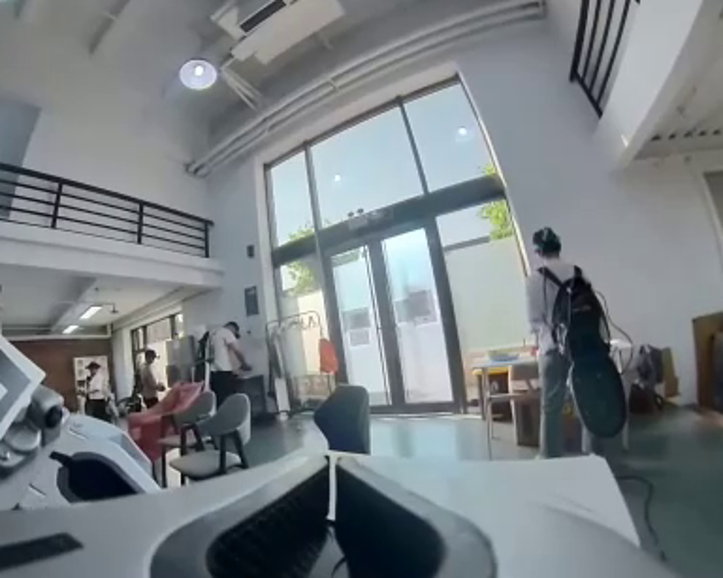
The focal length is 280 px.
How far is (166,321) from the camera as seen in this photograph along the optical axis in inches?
183.78

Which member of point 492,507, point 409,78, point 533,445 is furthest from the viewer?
point 409,78

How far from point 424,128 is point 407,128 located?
0.255 meters

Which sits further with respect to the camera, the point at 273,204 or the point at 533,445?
the point at 273,204

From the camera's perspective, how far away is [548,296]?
60.37 inches

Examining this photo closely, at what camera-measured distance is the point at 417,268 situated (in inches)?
143.90

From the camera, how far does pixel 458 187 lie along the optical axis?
350.4cm

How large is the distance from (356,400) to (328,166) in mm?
4029

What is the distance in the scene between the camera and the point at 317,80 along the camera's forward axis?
373.5 cm

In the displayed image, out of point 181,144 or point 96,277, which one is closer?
point 96,277

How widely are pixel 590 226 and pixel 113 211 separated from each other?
20.000 feet

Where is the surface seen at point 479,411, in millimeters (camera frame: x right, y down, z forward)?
(1427, 1431, 3099)

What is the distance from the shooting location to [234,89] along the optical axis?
12.972 feet

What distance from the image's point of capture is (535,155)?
296.4cm

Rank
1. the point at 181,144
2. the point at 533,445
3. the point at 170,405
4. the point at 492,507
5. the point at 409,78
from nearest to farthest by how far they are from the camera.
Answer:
the point at 492,507 → the point at 533,445 → the point at 170,405 → the point at 409,78 → the point at 181,144

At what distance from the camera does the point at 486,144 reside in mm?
3390

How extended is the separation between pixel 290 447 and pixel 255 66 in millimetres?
5728

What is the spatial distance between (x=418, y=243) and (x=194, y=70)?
3.952m

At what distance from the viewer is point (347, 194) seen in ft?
13.752

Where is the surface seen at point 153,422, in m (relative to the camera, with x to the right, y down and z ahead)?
(-1.794, 1.137, 1.916)

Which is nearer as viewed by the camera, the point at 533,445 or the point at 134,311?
the point at 533,445

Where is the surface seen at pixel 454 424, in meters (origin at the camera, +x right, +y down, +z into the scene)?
(1.067, 1.496, 2.911)

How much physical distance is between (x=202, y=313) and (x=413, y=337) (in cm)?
377.0
